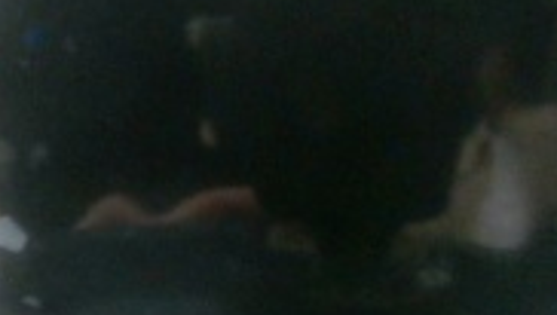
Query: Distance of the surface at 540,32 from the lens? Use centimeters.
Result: Around 4.6 centimeters.
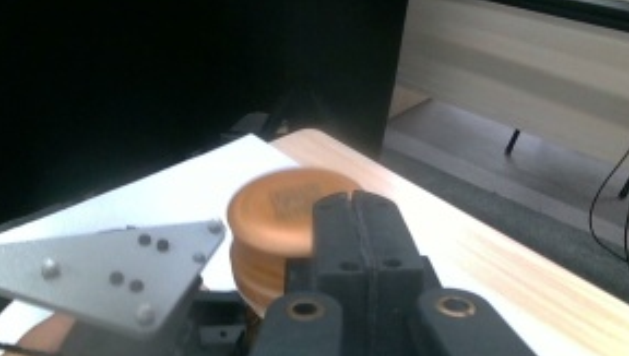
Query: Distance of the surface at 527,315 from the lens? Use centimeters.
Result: Around 40.1 centimeters.
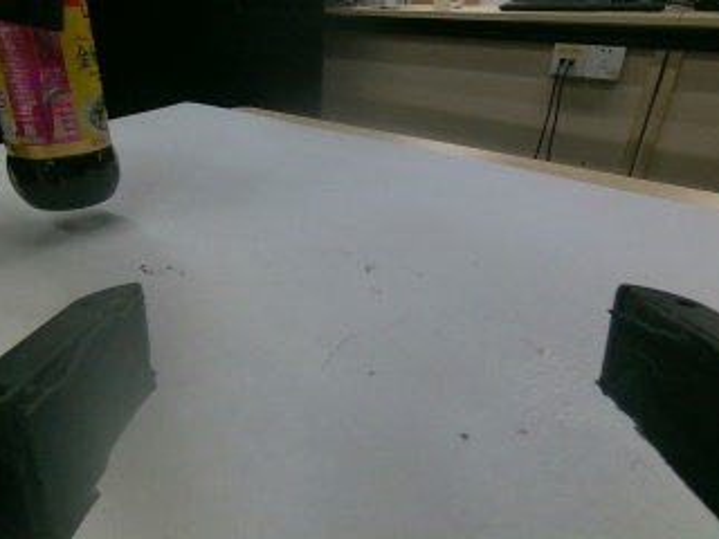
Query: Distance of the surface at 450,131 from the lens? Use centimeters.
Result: Around 161.5 centimeters.
